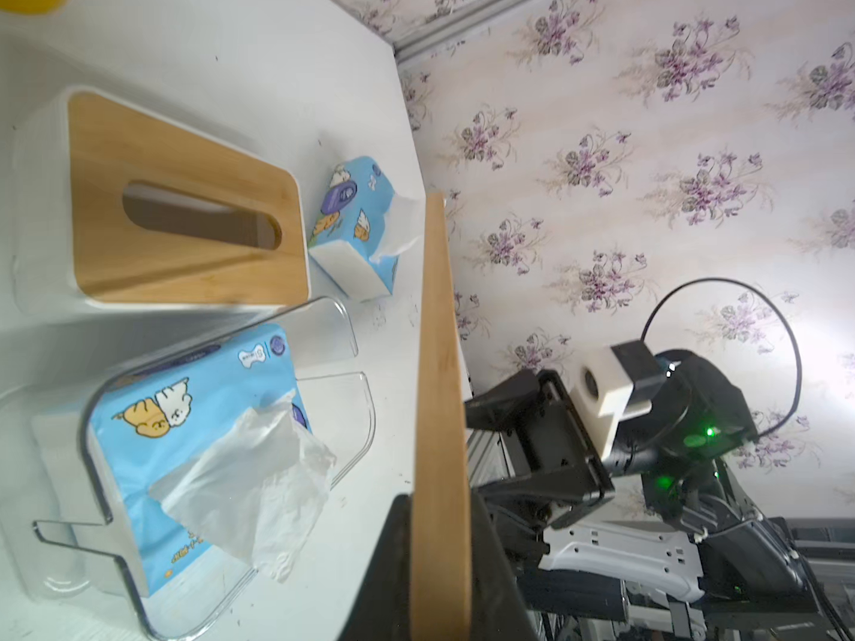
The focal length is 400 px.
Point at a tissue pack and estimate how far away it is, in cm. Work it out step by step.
Location: (359, 197)
Edges: (348, 162), (354, 299)
Size in pixels = sqrt((354 - 348)^2 + (299 - 162)^2) = 137 px
Real size: about 15.8 cm
Depth = focal length * real size / size in pixels = 400 * 15.8 / 137 = 46.1 cm
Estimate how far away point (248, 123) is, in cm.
40.5
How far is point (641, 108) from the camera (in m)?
0.738
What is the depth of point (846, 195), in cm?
66.5
